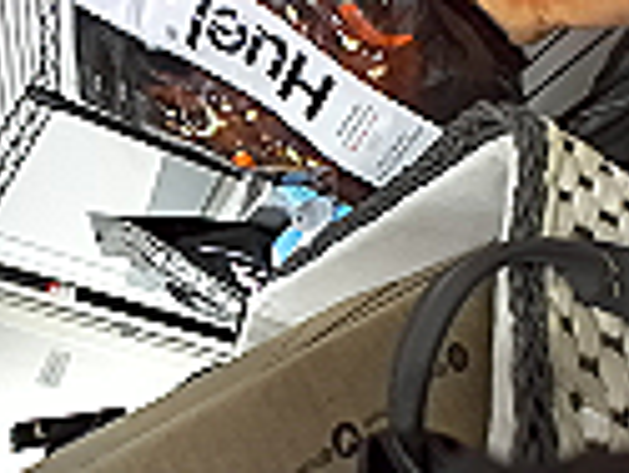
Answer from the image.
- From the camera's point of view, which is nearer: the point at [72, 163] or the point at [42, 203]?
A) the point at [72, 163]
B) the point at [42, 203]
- A
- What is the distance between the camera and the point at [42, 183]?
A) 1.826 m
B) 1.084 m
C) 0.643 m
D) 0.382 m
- B
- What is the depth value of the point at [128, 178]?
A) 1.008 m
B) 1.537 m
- A
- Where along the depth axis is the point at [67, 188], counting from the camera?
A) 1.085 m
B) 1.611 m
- A
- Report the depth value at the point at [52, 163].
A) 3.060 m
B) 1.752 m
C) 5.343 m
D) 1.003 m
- D
